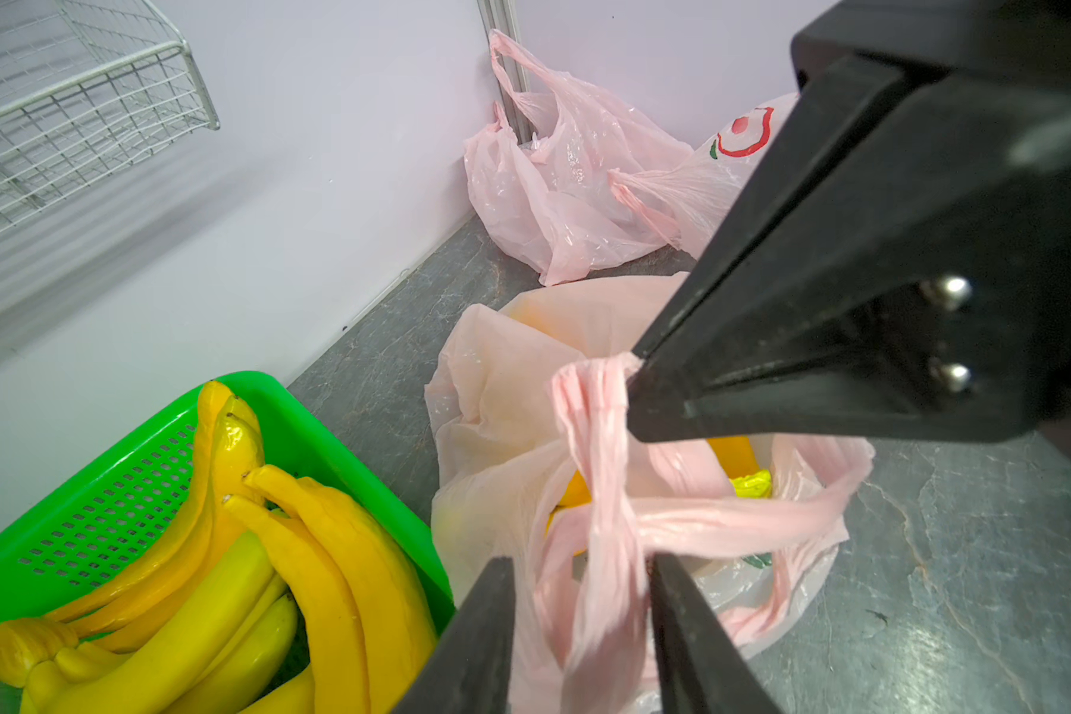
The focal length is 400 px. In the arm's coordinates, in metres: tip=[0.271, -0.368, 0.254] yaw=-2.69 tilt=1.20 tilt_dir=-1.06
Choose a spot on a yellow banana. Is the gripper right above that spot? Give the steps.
Yellow banana: pixel (365, 551)
Where the gripper would land: (629, 680)
Offset right in the image ≈ -0.154 m
Offset up in the image ≈ 0.054 m
Image right, in the arm's axes = (cos(yaw), sin(yaw)) = (cos(-2.69), sin(-2.69)) = (-0.900, -0.436)
Image up, in the arm's axes = (-sin(yaw), cos(yaw)) = (0.436, -0.900)
Move = offset right * image right + offset up * image up = -0.154 * (-0.900, -0.436) + 0.054 * (0.436, -0.900) = (0.162, 0.019) m
Target = tip + move = (0.271, -0.368) + (0.162, 0.019) = (0.433, -0.349) m
Distance to move = sqrt(0.162^2 + 0.019^2) = 0.163 m
Lined up (within 0.02 m)? 0.163 >= 0.02, so no
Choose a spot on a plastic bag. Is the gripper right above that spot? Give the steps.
Plastic bag: pixel (698, 189)
Where the gripper would land: (629, 680)
Offset right in the image ≈ 0.112 m
Offset up in the image ≈ 0.371 m
Image right, in the arm's axes = (cos(yaw), sin(yaw)) = (cos(-2.69), sin(-2.69)) = (-0.900, -0.436)
Image up, in the arm's axes = (-sin(yaw), cos(yaw)) = (0.436, -0.900)
Move = offset right * image right + offset up * image up = 0.112 * (-0.900, -0.436) + 0.371 * (0.436, -0.900) = (0.061, -0.383) m
Target = tip + move = (0.271, -0.368) + (0.061, -0.383) = (0.332, -0.751) m
Distance to move = sqrt(0.061^2 + (-0.383)^2) = 0.388 m
Lined up (within 0.02 m)? 0.388 >= 0.02, so no
